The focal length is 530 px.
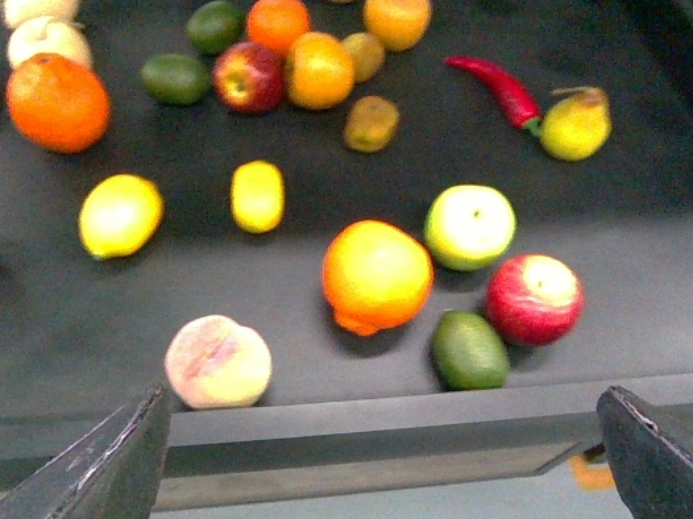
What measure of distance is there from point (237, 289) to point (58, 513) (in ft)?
1.404

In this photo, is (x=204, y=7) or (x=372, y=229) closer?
(x=372, y=229)

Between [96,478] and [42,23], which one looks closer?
[96,478]

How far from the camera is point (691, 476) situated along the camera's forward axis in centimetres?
7.6

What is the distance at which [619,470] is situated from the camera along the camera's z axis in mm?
92

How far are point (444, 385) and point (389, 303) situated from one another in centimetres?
9.5

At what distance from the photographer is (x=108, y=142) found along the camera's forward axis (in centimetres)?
57.8

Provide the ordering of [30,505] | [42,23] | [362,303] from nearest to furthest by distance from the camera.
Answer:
1. [30,505]
2. [362,303]
3. [42,23]

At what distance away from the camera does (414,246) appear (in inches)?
17.40

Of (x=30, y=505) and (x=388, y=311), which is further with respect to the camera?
(x=388, y=311)

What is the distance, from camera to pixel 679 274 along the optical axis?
0.551 metres

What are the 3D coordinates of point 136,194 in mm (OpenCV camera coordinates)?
(-196, -60, 487)

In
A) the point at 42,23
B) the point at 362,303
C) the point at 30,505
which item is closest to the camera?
the point at 30,505

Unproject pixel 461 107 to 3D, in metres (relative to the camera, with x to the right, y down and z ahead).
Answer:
(0.141, -0.186, 0.655)

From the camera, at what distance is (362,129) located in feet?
1.906

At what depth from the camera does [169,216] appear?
52.7 centimetres

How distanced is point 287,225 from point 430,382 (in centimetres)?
21.1

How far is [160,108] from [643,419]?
0.619m

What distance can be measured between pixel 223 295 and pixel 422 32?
449mm

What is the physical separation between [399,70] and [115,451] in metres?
0.669

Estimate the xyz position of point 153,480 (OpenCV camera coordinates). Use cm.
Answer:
(-3.4, 3.8, 8.9)

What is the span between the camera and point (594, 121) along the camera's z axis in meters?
0.590

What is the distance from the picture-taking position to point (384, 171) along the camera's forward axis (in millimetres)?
587
